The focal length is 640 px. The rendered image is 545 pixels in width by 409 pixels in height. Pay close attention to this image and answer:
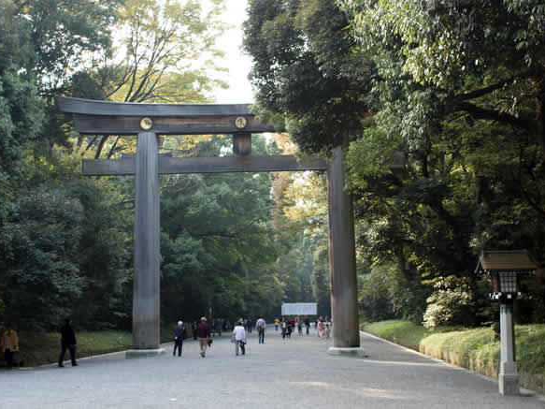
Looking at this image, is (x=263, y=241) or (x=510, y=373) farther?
(x=263, y=241)

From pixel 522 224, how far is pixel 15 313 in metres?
14.8

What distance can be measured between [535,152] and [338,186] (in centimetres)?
609

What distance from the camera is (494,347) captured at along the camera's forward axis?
1353 cm

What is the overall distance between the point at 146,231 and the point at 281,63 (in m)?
8.35

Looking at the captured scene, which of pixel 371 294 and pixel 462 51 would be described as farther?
pixel 371 294

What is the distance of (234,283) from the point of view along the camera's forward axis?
136 feet

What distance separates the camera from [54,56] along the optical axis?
2466 centimetres

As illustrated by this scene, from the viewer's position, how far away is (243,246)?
131 feet

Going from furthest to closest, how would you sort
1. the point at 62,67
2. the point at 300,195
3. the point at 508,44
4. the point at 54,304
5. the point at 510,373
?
1. the point at 300,195
2. the point at 62,67
3. the point at 54,304
4. the point at 510,373
5. the point at 508,44

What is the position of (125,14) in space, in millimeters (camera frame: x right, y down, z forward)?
(-6500, -8404, 28079)

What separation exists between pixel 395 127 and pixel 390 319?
3497cm

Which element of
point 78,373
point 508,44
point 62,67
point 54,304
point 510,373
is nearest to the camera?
point 508,44

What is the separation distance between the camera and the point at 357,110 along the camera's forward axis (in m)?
14.5

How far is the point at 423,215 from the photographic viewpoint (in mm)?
23648

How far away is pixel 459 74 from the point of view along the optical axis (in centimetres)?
893

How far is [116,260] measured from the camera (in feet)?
80.4

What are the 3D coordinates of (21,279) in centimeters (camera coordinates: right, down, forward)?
(-659, 197, 1664)

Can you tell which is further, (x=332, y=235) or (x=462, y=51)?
(x=332, y=235)

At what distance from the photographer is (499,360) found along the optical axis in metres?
12.6

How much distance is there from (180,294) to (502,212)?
937 inches

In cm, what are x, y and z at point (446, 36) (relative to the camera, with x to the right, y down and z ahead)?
(231, -224, 849)

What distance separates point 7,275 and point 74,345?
113 inches
